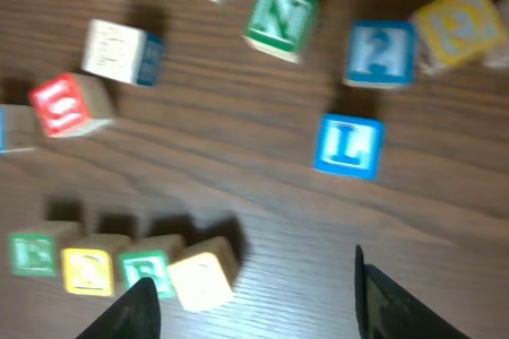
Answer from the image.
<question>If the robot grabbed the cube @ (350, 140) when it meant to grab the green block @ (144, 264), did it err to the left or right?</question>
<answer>right</answer>
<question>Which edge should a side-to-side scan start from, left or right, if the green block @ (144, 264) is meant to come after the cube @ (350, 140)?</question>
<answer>right</answer>
